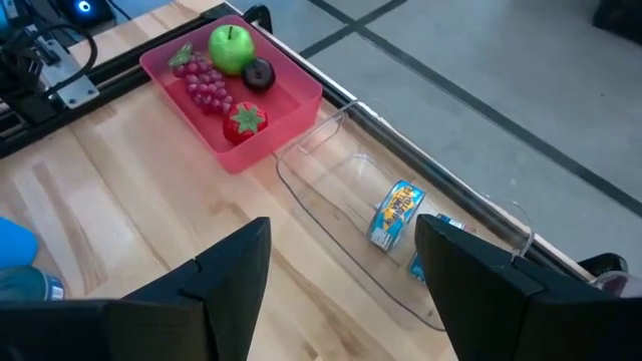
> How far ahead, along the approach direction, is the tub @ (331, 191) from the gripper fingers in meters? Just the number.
0.339
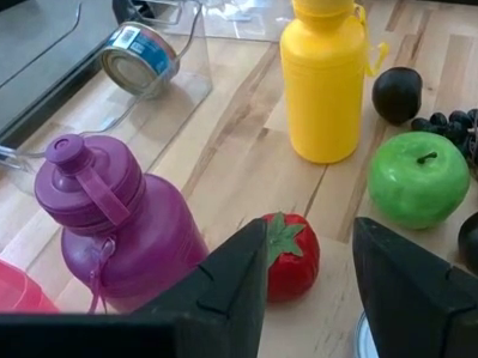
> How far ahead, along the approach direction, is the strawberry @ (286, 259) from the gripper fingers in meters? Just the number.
0.138
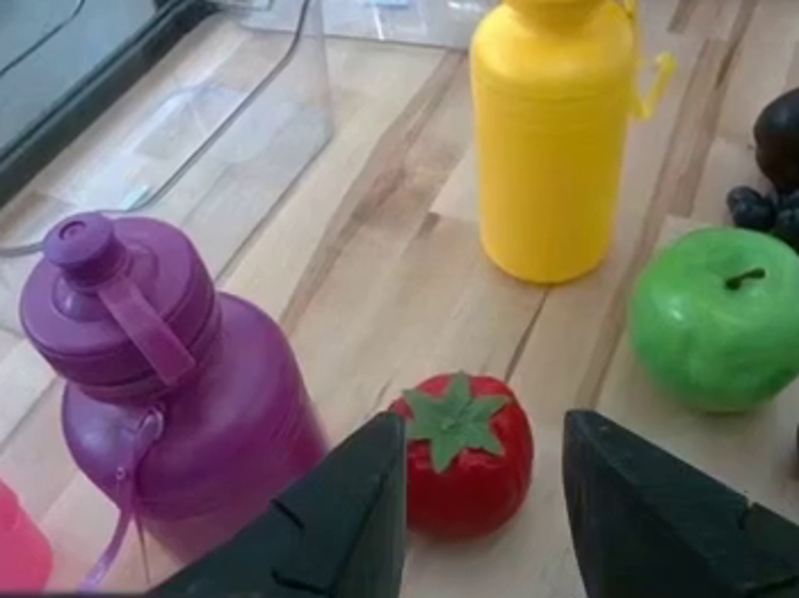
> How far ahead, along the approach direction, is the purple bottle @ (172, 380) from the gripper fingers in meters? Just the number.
0.066
